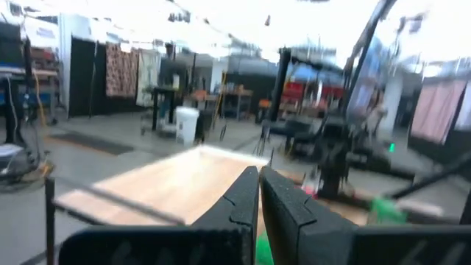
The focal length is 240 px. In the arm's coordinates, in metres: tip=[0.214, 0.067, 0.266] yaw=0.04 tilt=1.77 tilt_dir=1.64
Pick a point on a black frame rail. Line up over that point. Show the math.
Black frame rail: at (54, 205)
Going straight down, the gripper lands: below the picture
Offset right in the picture ≈ -0.238 m
Offset up in the picture ≈ 0.191 m
Picture right, in the arm's axes = (cos(yaw), sin(yaw)) = (cos(0.04), sin(0.04)) = (0.999, 0.040)
Picture up, in the arm's axes = (-sin(yaw), cos(yaw)) = (-0.040, 0.999)
Move = offset right * picture right + offset up * picture up = -0.238 * (0.999, 0.040) + 0.191 * (-0.040, 0.999) = (-0.245, 0.181) m
Target = tip + move = (0.214, 0.067) + (-0.245, 0.181) = (-0.031, 0.248) m
Distance to move = sqrt((-0.245)^2 + 0.181^2) = 0.305 m
Already lined up (within 0.02 m)? 0.305 >= 0.02, so no
